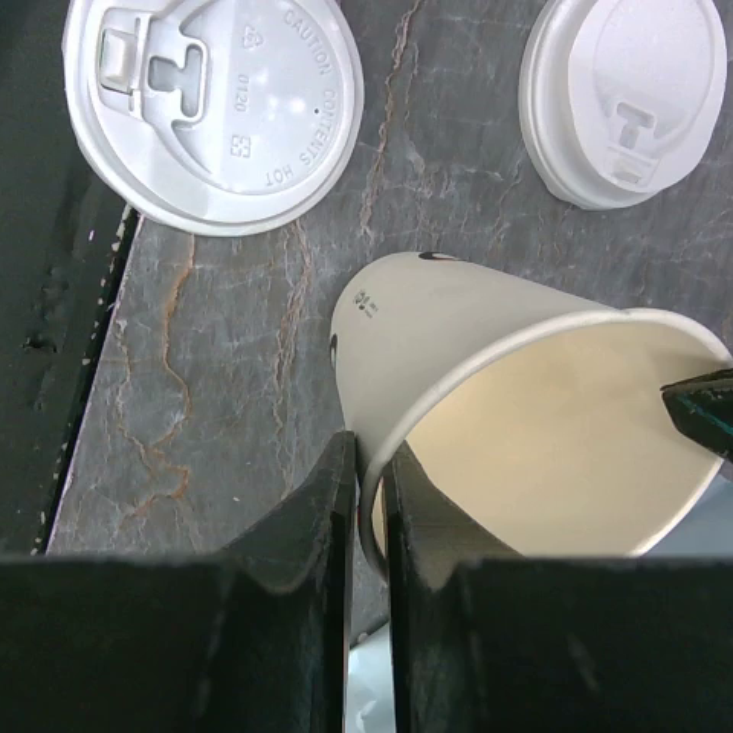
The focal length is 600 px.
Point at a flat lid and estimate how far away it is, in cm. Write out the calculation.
Position in the image: (211, 107)
Endpoints: (71, 118), (361, 118)
Size in pixels = 361 - 71 = 290 px
True size ~ 8.7 cm
Distance from the camera = focal length * true size / size in pixels = 600 * 8.7 / 290 = 18.0 cm
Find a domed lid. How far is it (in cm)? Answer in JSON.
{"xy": [626, 95], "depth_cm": 22.3}
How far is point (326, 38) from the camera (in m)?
0.182
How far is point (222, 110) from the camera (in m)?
0.180
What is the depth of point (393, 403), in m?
0.130
